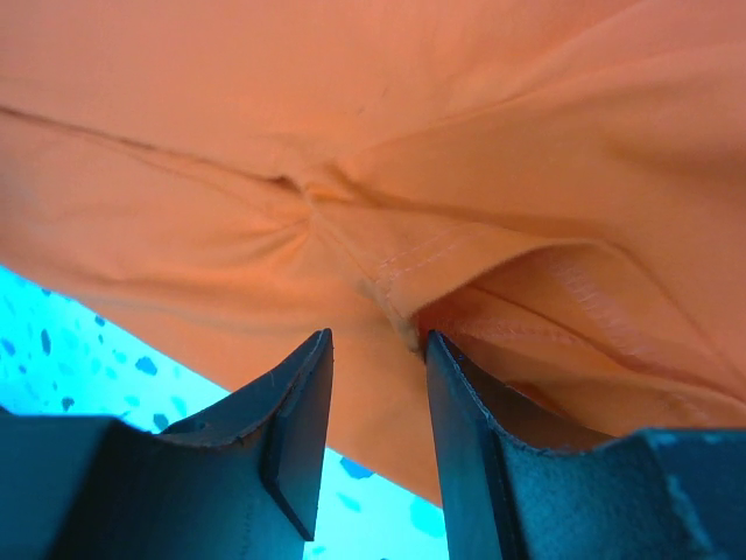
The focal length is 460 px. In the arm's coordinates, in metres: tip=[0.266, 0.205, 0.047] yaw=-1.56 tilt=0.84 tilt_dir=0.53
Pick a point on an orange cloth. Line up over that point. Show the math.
Orange cloth: pixel (511, 175)
Going straight down, the gripper lands at: (394, 334)
Gap right in the image ~ 0.037 m
Gap up in the image ~ 0.053 m
Image right, in the arm's axes = (cos(yaw), sin(yaw)) = (cos(-1.56), sin(-1.56)) = (0.011, -1.000)
Image up, in the arm's axes = (-sin(yaw), cos(yaw)) = (1.000, 0.011)
Move = gap right * image right + gap up * image up = 0.037 * (0.011, -1.000) + 0.053 * (1.000, 0.011) = (0.053, -0.036) m
Target = tip + move = (0.266, 0.205) + (0.053, -0.036) = (0.319, 0.169) m
Length of the move = sqrt(0.053**2 + (-0.036)**2) = 0.064 m
Already lined up (within 0.02 m)? 0.064 >= 0.02, so no
